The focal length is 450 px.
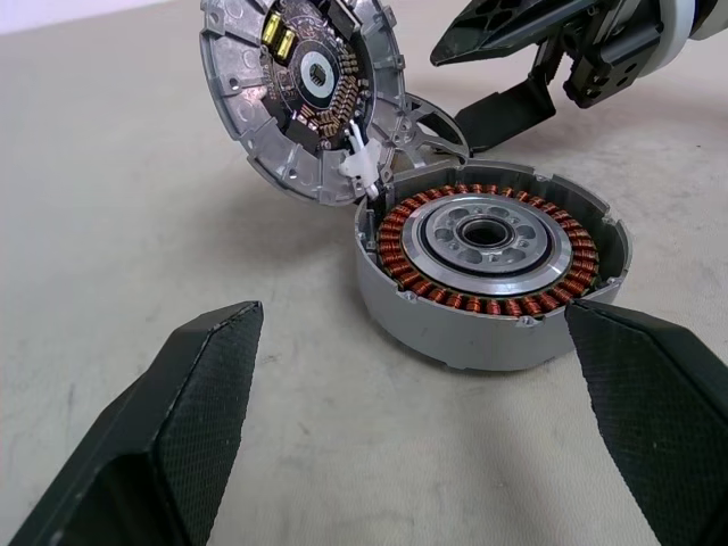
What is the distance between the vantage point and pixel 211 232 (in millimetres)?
199

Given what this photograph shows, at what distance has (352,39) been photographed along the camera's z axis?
158 mm

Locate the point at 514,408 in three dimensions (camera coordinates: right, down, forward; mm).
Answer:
(44, 39, 132)

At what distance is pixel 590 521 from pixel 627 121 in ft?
0.762

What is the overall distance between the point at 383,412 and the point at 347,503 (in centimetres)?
2.8

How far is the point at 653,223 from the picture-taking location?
0.190 m

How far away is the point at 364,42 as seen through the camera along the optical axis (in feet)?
0.524

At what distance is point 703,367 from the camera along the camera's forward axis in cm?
6.6

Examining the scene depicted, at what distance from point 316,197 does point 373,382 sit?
0.063 m

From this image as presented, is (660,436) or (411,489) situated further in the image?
(411,489)

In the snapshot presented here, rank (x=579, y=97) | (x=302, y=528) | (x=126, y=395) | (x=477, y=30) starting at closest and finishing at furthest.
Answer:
(x=126, y=395) < (x=302, y=528) < (x=477, y=30) < (x=579, y=97)

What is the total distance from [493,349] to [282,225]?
0.111 meters

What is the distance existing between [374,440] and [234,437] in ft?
0.170

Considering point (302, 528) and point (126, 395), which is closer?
point (126, 395)

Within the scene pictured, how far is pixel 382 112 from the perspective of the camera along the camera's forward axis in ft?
0.554

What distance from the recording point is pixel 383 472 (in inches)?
4.71

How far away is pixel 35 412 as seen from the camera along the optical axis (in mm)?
137

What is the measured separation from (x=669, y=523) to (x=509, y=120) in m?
0.202

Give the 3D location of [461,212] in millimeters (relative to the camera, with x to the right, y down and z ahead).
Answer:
(36, -24, 168)

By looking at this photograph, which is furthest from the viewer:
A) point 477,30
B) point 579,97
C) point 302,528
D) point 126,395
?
point 579,97

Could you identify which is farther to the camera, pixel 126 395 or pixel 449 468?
pixel 449 468

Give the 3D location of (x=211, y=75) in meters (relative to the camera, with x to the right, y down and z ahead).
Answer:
(-0.042, -0.056, 0.124)

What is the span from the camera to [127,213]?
0.696 ft
